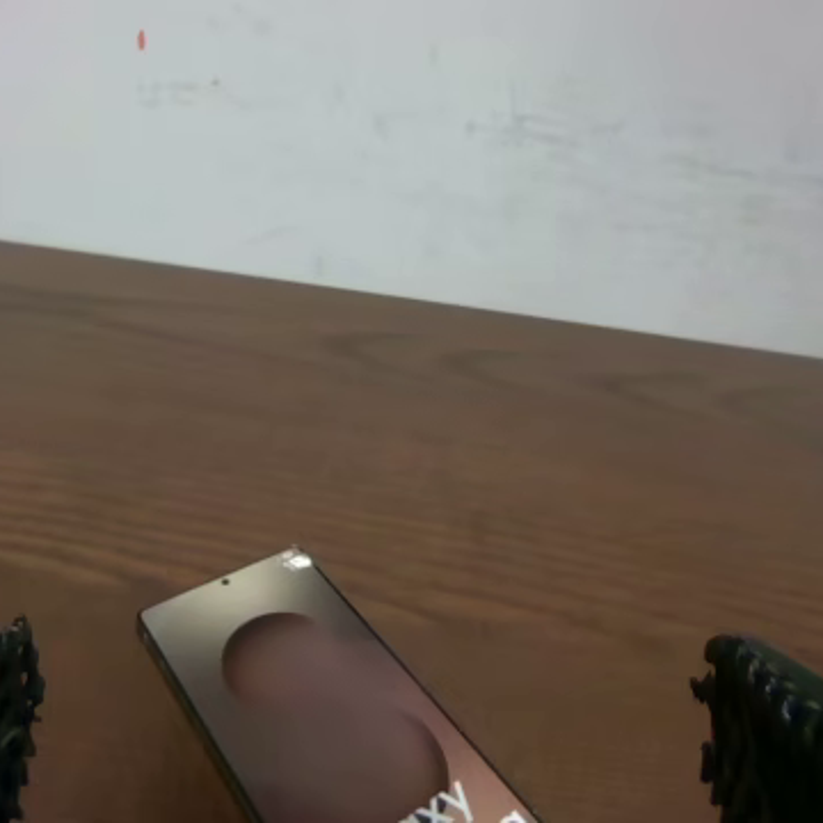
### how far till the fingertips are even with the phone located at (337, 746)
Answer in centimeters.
10.9 centimetres

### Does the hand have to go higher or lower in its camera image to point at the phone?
down

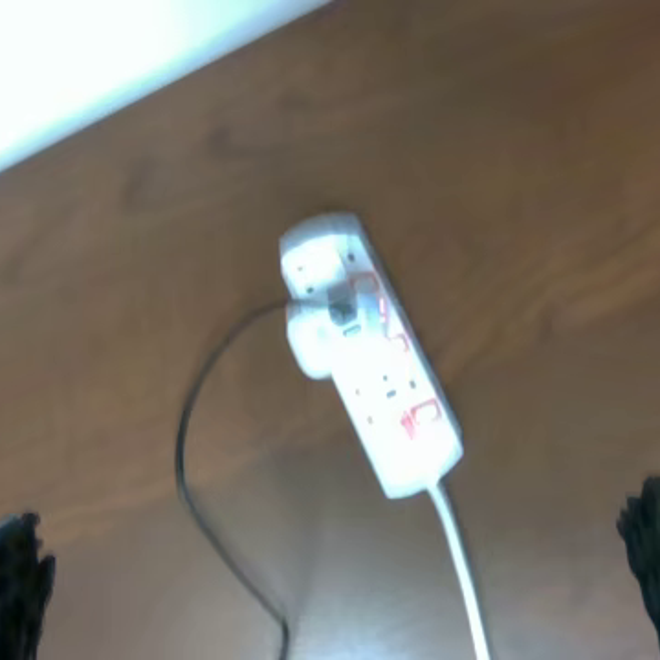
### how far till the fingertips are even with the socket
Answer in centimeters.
30.7 centimetres

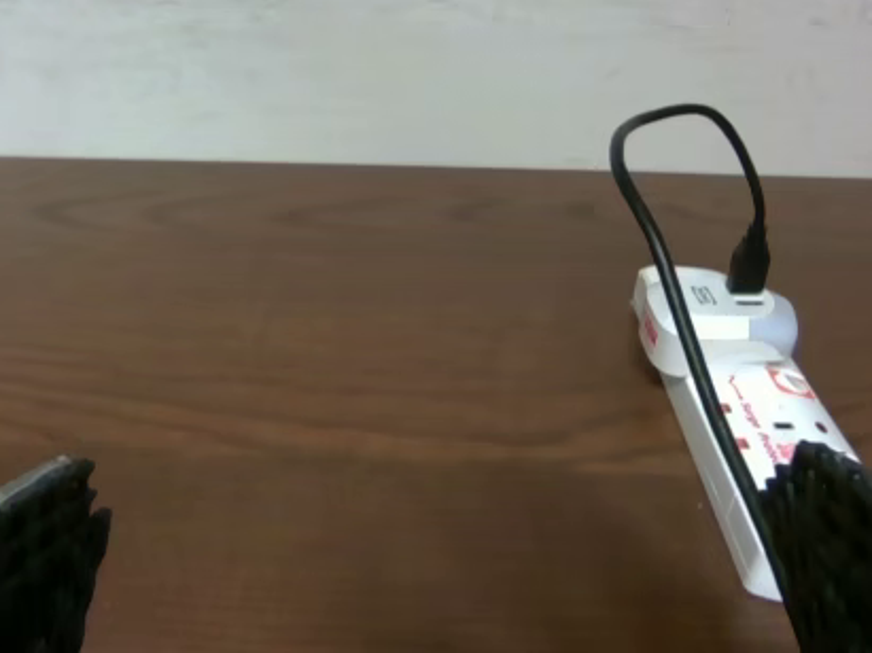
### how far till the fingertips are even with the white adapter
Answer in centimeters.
18.5 centimetres

